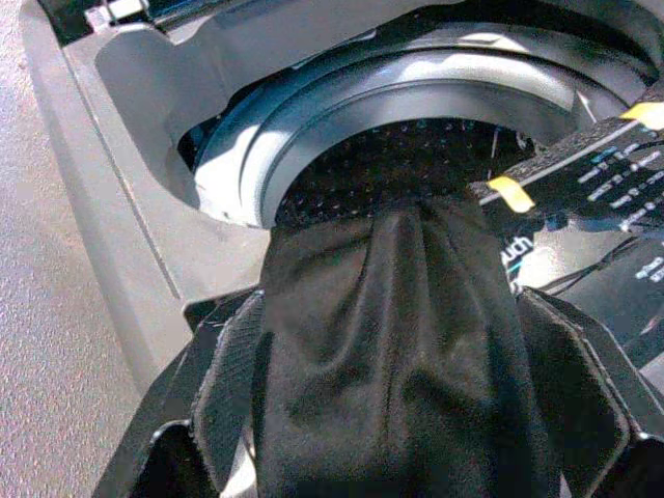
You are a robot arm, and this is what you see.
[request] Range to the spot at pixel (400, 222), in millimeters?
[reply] roughly 152 mm
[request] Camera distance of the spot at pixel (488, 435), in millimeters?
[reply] roughly 114 mm
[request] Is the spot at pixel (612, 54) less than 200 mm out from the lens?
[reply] no
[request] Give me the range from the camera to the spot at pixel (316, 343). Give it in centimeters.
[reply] roughly 12.8 cm
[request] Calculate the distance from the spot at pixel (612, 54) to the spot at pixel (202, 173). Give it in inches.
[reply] roughly 17.0 in
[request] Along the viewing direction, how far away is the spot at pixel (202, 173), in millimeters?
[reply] roughly 380 mm
